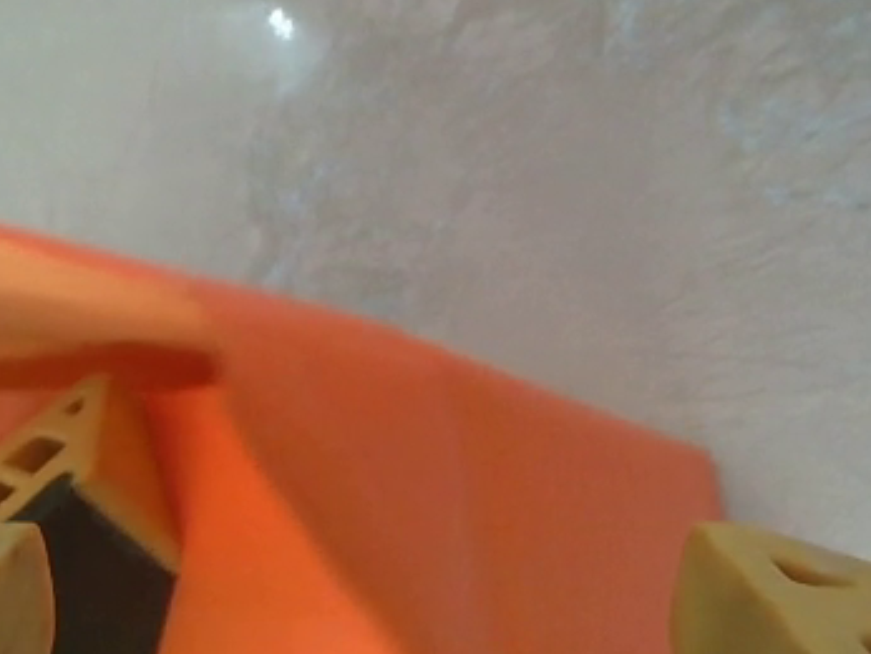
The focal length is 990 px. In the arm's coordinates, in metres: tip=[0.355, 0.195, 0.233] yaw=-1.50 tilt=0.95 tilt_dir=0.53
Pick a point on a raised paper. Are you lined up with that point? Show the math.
Raised paper: pixel (388, 471)
Going straight down, the gripper lands at: (795, 573)
Gap right in the picture: about -0.027 m
Gap up in the picture: about 0.014 m
Picture right, in the arm's axes = (cos(yaw), sin(yaw)) = (cos(-1.50), sin(-1.50)) = (0.071, -0.997)
Picture up, in the arm's axes = (-sin(yaw), cos(yaw)) = (0.997, 0.071)
Move = gap right * picture right + gap up * picture up = -0.027 * (0.071, -0.997) + 0.014 * (0.997, 0.071) = (0.012, 0.028) m
New position = tip + move = (0.355, 0.195) + (0.012, 0.028) = (0.367, 0.223) m
Length of the move = sqrt(0.012^2 + 0.028^2) = 0.030 m
Lined up (within 0.02 m)? 0.030 >= 0.02, so no
